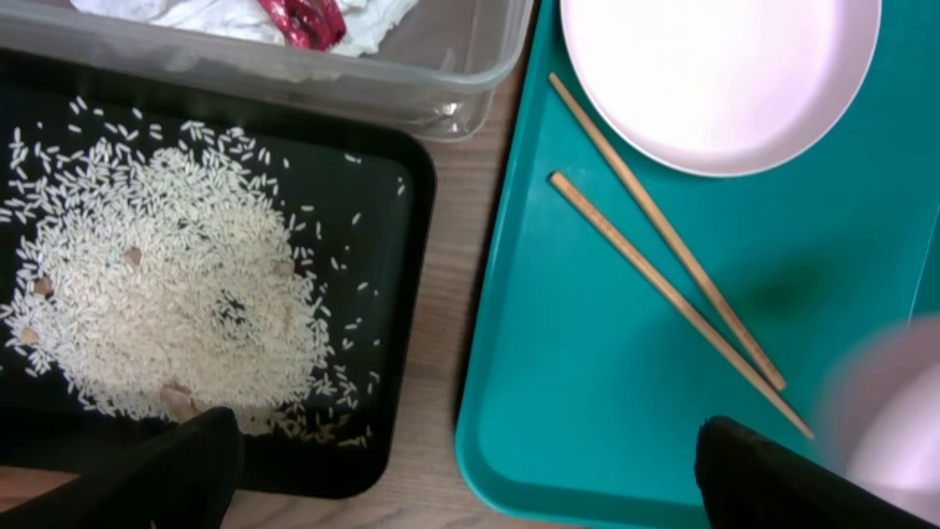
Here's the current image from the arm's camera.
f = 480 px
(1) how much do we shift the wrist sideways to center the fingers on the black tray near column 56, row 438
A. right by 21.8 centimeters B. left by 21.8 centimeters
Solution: B.
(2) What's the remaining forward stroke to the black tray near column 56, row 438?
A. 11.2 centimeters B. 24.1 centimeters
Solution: A.
